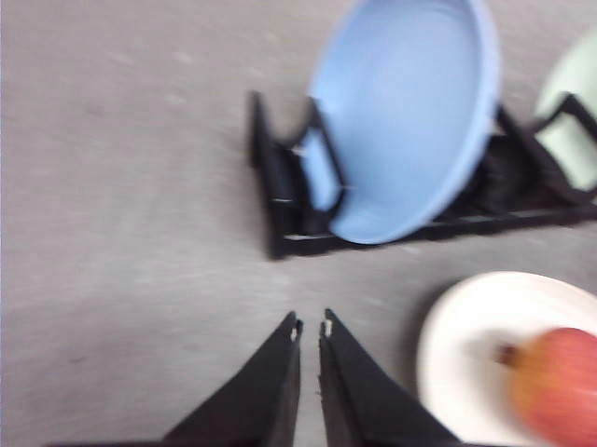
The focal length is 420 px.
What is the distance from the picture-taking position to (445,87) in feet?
0.974

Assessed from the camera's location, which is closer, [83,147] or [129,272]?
[129,272]

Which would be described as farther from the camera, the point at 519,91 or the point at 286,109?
the point at 519,91

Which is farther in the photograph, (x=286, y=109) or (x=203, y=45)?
(x=203, y=45)

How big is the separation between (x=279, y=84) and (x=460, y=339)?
13.35 inches

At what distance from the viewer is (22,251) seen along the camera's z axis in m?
0.327

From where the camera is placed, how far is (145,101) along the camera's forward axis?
1.463 ft

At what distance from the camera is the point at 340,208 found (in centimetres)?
33.2

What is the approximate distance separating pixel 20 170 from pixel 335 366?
387mm

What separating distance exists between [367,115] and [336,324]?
28.8 centimetres

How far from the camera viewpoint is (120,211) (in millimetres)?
361

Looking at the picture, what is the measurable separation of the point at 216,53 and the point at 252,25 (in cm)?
8.1

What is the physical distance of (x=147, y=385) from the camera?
28.4 cm

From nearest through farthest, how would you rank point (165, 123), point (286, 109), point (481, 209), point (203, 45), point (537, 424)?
point (537, 424) → point (481, 209) → point (165, 123) → point (286, 109) → point (203, 45)

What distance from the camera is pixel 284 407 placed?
8.6 centimetres

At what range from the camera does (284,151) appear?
0.390m

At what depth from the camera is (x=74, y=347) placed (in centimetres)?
29.2

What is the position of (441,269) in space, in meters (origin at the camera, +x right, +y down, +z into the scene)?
(0.116, 0.041, 0.376)

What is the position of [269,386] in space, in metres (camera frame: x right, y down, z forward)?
(-0.008, 0.033, 0.085)

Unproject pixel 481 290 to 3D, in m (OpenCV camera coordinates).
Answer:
(0.139, 0.055, 0.345)

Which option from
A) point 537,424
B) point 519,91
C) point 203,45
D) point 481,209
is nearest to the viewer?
point 537,424

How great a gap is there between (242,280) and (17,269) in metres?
0.167

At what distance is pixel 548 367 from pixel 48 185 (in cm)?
40.4
